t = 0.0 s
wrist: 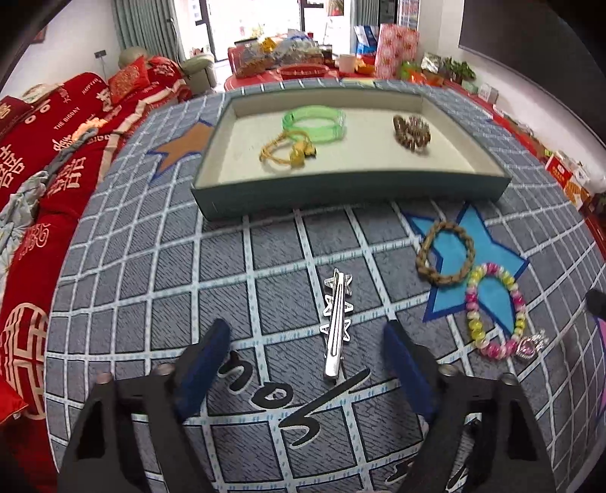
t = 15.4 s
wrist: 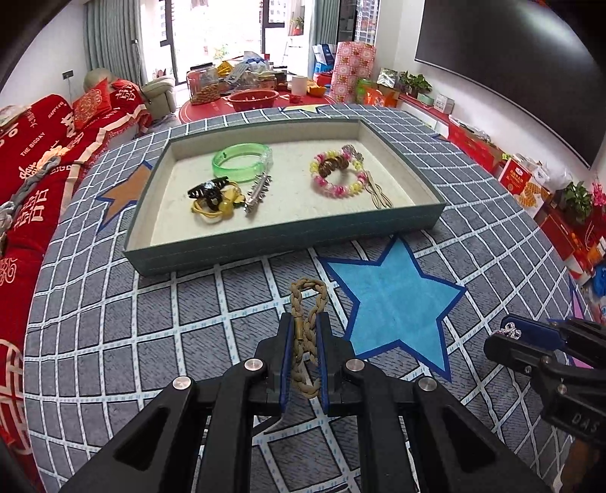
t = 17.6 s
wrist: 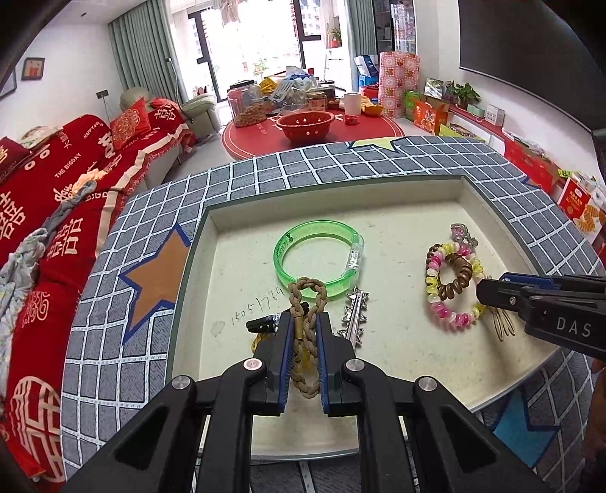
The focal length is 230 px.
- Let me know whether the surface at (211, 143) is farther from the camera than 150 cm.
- yes
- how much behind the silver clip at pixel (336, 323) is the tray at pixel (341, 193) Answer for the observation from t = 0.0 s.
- 3.8 cm
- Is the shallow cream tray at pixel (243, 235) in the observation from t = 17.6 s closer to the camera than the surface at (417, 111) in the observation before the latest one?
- yes
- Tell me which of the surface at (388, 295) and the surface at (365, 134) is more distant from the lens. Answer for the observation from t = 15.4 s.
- the surface at (365, 134)
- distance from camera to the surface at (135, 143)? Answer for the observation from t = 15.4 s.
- 34.2 cm
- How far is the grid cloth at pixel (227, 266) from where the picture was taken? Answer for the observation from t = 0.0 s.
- 15.1 cm
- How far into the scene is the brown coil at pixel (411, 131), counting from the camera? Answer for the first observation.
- 22.7 cm
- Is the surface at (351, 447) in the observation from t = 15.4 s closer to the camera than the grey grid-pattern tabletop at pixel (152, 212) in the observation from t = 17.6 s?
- yes
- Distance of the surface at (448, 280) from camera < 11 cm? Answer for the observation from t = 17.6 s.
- no
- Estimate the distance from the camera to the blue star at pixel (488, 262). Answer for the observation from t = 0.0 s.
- 14.4 cm
